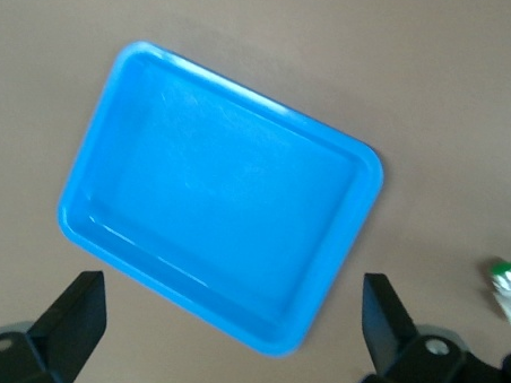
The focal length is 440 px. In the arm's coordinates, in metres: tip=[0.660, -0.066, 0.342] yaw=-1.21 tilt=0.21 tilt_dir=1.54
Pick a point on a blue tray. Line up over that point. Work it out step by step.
Blue tray: pixel (216, 194)
Spot straight below the gripper: (312, 183)
Offset right in the picture ≈ -0.114 m
Offset up in the picture ≈ -0.015 m
Picture right, in the arm's axes = (cos(yaw), sin(yaw)) = (cos(-1.21), sin(-1.21)) = (0.353, -0.936)
Picture up, in the arm's axes = (-sin(yaw), cos(yaw)) = (0.936, 0.353)
Move = offset right × picture right + offset up × picture up = -0.114 × (0.353, -0.936) + (-0.015) × (0.936, 0.353) = (-0.054, 0.101) m
Goal = tip + move = (0.660, -0.066) + (-0.054, 0.101) = (0.606, 0.035) m
Length of the move = √((-0.054)² + 0.101²) = 0.115 m
Already lined up (within 0.02 m)? 0.115 ≥ 0.02, so no
